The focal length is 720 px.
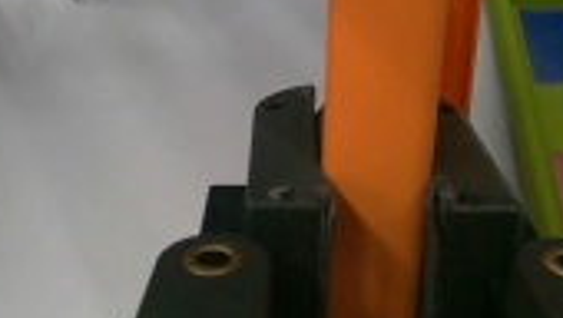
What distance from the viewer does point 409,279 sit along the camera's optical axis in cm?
7.9

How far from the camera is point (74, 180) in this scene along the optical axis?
0.705 ft

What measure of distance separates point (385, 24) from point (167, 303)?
32 millimetres

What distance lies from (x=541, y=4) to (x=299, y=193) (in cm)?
15.8

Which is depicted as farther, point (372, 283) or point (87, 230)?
point (87, 230)

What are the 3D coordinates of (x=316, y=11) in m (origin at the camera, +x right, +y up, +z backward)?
(0.012, 0.049, -0.236)

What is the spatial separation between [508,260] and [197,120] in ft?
0.508

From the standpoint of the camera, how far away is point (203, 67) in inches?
9.09

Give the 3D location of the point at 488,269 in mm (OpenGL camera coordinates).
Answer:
(21, -11, -74)

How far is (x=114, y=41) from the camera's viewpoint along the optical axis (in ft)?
0.810

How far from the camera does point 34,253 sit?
0.666 feet

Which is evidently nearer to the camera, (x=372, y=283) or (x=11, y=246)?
(x=372, y=283)

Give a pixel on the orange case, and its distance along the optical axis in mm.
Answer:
(402, 28), 67 mm

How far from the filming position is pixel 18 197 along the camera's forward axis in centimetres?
21.5

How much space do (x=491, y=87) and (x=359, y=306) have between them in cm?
13.9

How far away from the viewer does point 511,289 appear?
7.0 centimetres

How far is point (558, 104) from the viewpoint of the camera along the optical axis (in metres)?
0.185

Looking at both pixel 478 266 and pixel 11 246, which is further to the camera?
pixel 11 246
